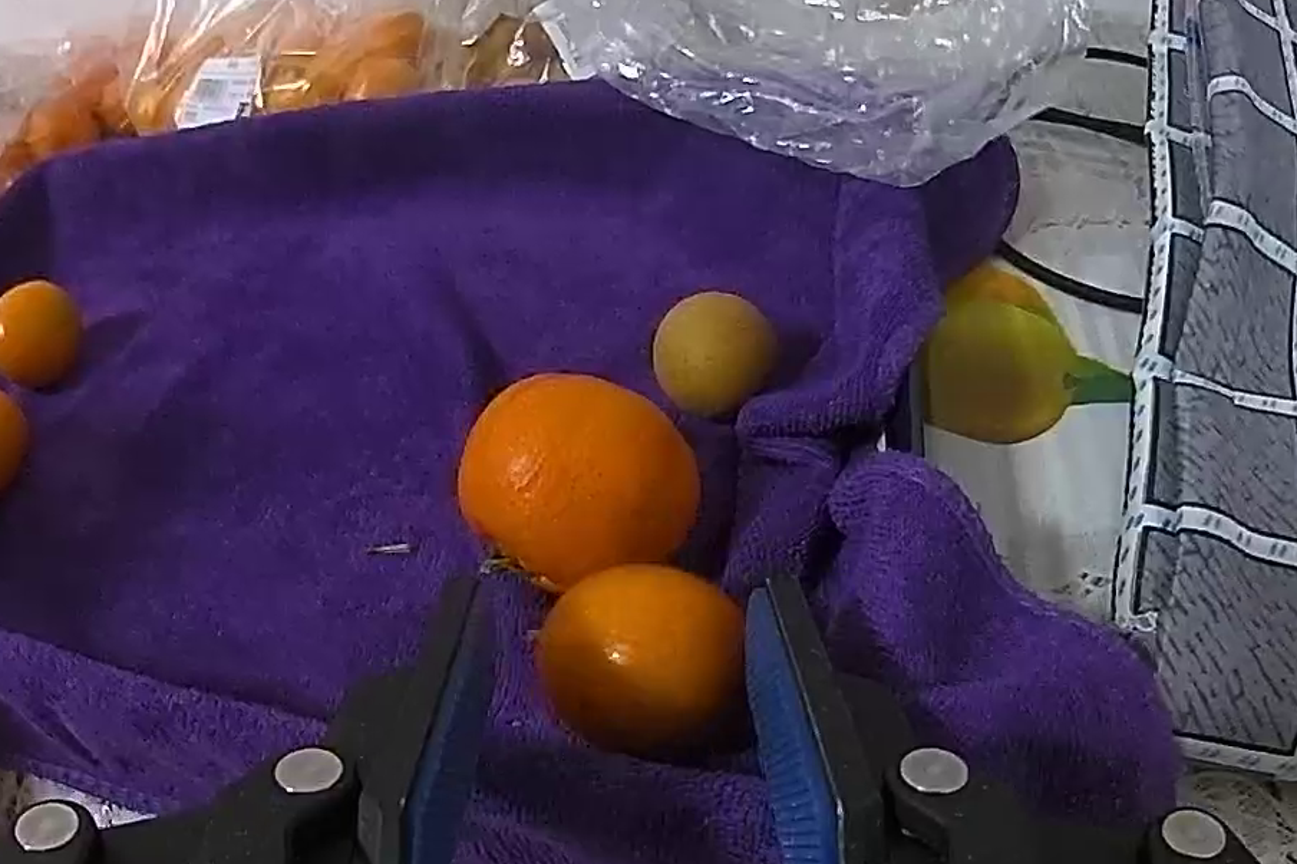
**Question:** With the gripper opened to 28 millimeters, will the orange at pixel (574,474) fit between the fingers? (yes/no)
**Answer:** No.

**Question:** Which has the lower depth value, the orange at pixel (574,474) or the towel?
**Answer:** The orange.

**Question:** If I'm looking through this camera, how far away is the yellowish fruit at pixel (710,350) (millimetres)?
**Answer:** ~184 millimeters.

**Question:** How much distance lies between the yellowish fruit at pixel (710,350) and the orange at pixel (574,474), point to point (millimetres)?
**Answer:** ~51 millimeters.

